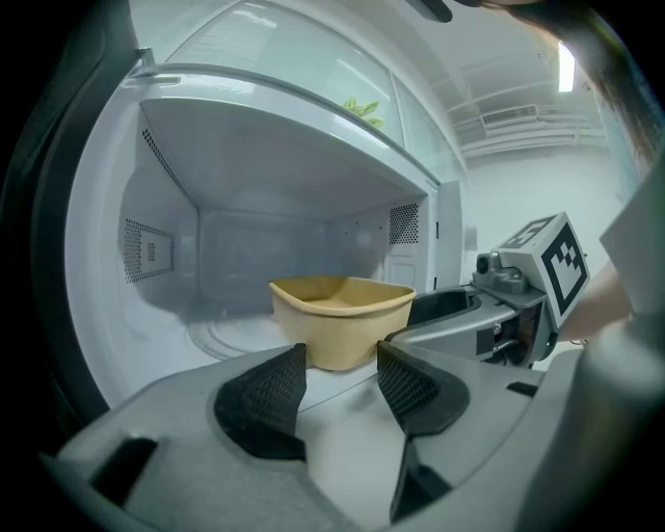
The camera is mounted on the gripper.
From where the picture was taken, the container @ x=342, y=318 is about 10.0 cm away.
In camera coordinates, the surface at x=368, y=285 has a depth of 18.9 cm.
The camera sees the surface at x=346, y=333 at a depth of 10.3 cm.
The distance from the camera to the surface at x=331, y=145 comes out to 10.3 cm.
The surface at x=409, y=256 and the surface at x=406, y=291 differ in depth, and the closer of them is the surface at x=406, y=291.
